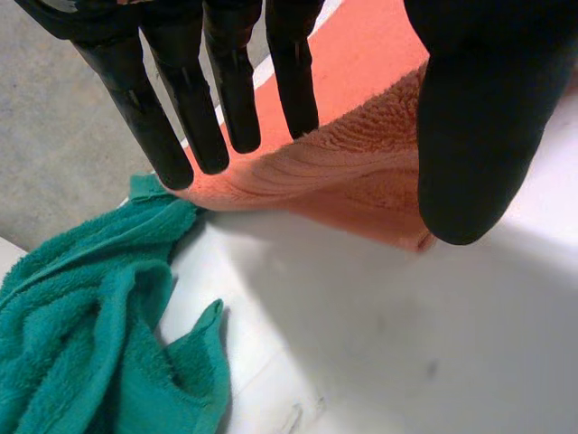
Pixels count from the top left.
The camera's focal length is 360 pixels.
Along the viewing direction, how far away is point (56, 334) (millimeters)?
186
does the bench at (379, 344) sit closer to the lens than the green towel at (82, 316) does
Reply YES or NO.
YES
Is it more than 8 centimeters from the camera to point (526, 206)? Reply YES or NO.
YES
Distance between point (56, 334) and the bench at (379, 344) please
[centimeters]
17.0
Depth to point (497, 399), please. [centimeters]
8.8
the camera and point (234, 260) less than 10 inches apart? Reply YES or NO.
YES
